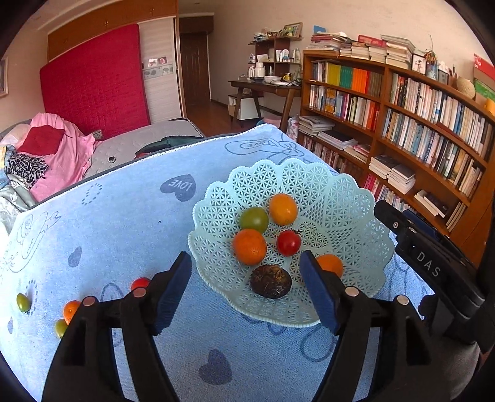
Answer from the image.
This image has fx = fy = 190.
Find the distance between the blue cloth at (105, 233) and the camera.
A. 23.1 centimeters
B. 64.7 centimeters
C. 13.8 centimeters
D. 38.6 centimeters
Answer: A. 23.1 centimeters
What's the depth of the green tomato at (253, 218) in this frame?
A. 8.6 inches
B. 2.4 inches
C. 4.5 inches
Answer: A. 8.6 inches
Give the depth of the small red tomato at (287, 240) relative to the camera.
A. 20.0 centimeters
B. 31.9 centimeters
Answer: A. 20.0 centimeters
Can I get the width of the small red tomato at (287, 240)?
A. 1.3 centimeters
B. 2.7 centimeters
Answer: B. 2.7 centimeters
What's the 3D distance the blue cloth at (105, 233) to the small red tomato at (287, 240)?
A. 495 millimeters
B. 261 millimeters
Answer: B. 261 millimeters
